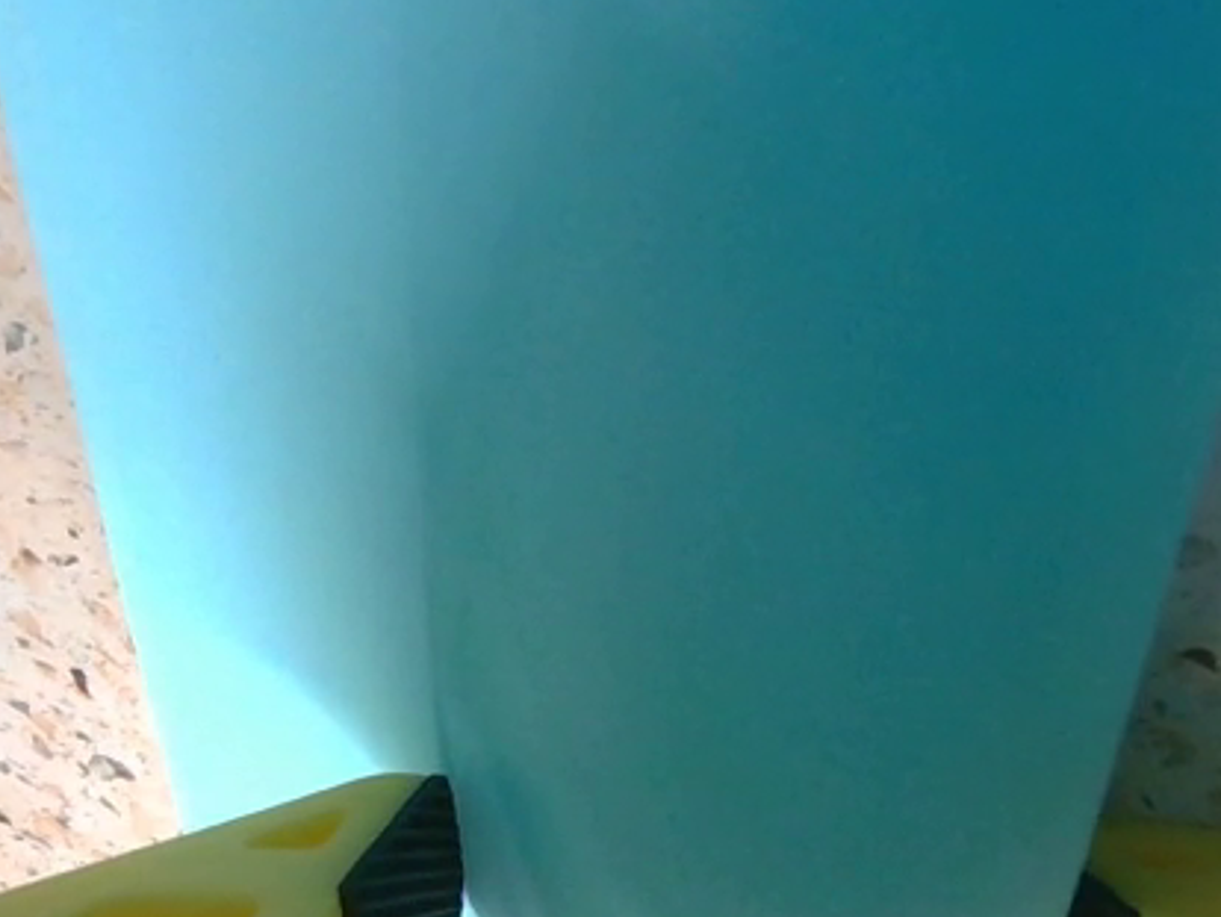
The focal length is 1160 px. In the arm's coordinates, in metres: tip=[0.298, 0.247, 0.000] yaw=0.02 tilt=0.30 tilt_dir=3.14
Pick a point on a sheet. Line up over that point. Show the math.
Sheet: pixel (659, 213)
Going straight down, the gripper lands at: (735, 830)
Offset right in the image ≈ -0.005 m
Offset up in the image ≈ 0.051 m
Image right, in the arm's axes = (cos(yaw), sin(yaw)) = (cos(0.02), sin(0.02)) = (1.000, 0.020)
Image up, in the arm's axes = (-sin(yaw), cos(yaw)) = (-0.020, 1.000)
Move = offset right × image right + offset up × image up = -0.005 × (1.000, 0.020) + 0.051 × (-0.020, 1.000) = (-0.006, 0.051) m
Target = tip + move = (0.298, 0.247) + (-0.006, 0.051) = (0.292, 0.298) m
Distance to move = √((-0.006)² + 0.051²) = 0.051 m
Lined up to begin with (within 0.02 m)? 0.051 ≥ 0.02, so no
